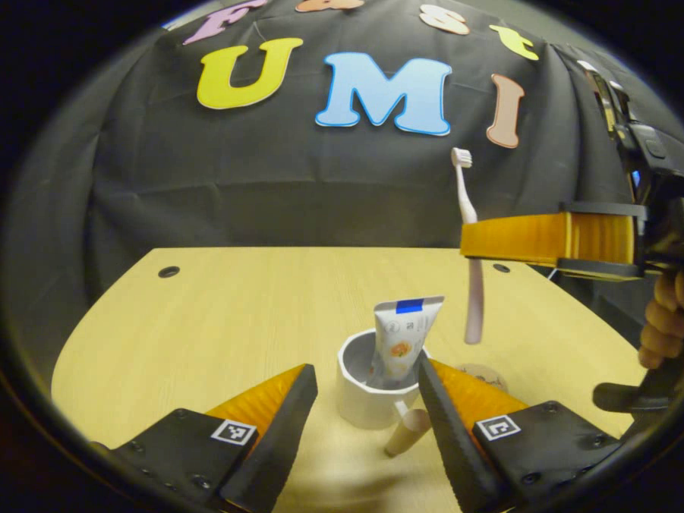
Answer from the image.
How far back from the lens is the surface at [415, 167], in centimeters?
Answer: ~60.2 centimeters
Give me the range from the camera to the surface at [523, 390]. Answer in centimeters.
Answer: ~21.4 centimeters
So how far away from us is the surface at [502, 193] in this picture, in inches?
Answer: ~23.4 inches
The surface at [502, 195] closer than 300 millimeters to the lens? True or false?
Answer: false
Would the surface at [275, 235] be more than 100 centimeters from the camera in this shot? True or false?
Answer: false
